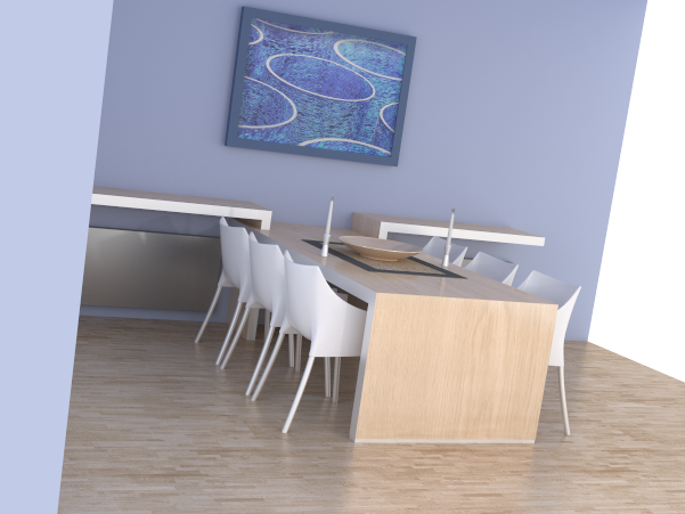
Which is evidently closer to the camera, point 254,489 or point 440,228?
point 254,489

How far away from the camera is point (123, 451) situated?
13.7 feet

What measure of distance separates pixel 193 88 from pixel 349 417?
255cm

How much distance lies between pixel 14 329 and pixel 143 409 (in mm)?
1970

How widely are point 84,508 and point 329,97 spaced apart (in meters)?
3.86

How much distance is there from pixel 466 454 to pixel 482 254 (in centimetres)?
169

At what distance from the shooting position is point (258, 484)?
4030 mm

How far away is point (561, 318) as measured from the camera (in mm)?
5253

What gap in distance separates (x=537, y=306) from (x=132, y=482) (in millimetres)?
2177

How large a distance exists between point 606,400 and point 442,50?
2.66 m

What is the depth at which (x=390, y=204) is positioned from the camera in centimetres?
719

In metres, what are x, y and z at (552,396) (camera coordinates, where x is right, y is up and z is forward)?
(1.27, -0.84, 6.15)

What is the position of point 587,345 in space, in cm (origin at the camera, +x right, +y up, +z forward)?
(190, -69, 789)

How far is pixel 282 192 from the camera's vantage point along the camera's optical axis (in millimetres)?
6853

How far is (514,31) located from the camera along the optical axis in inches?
288

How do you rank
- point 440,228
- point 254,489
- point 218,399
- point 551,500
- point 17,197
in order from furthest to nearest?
point 440,228, point 218,399, point 551,500, point 254,489, point 17,197

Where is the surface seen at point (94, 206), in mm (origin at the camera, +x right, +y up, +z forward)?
(-1576, 318, 6378)

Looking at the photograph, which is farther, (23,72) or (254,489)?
(254,489)

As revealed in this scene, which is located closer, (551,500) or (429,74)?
(551,500)

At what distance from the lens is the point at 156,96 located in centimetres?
641

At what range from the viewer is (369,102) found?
6909 millimetres

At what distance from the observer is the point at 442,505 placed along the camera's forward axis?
13.5 feet

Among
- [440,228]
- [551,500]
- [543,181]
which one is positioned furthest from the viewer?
[543,181]
